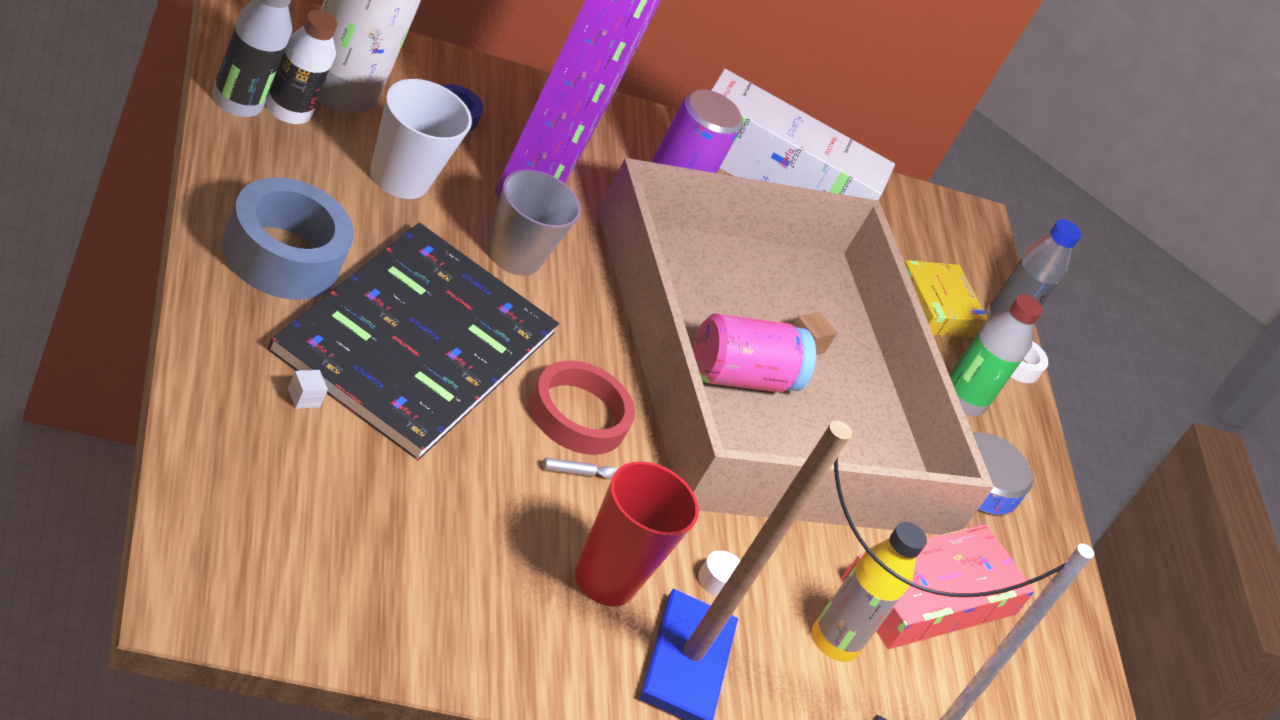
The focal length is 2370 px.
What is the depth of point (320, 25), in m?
2.283
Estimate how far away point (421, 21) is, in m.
2.786
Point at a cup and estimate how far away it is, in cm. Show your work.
Location: (417, 136)
Opposite edges: (408, 198), (434, 83)
Apparent span = √((434 − 408)² + (198 − 83)²) = 118 px
True span ≈ 11.7 cm
Depth = focal length × true span / apparent span = 2370 × 11.7 / 118 = 235.0 cm
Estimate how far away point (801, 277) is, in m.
2.496
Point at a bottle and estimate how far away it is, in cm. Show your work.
Location: (303, 69)
Opposite edges: (282, 57), (327, 75)
Apparent span = √((327 − 282)² + (75 − 57)²) = 48 px
True span ≈ 4.7 cm
Depth = focal length × true span / apparent span = 2370 × 4.7 / 48 = 232.1 cm
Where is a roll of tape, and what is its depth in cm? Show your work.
Location: (568, 428)
Opposite edges: (537, 383), (626, 431)
Apparent span = √((626 − 537)² + (431 − 383)²) = 101 px
True span ≈ 9.3 cm
Depth = focal length × true span / apparent span = 2370 × 9.3 / 101 = 218.2 cm
